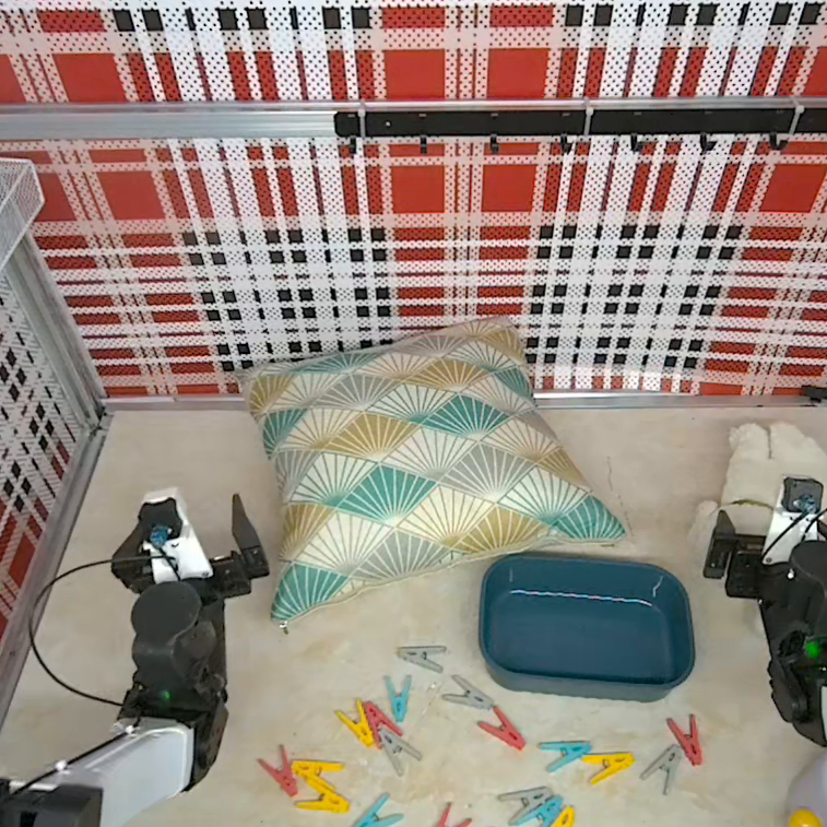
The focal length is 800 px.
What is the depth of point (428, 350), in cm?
110.6
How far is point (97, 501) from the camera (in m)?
1.131
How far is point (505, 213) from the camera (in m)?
1.054
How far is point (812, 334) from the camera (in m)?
1.201
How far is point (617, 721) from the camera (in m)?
0.922
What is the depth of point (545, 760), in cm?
88.8
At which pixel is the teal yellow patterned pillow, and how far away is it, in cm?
(406, 457), 95.9 cm
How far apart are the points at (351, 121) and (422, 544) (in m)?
0.485
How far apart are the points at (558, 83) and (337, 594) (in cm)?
63.6
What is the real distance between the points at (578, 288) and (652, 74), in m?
0.317
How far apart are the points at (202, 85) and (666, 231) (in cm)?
60.8
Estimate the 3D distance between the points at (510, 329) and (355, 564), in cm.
46.2
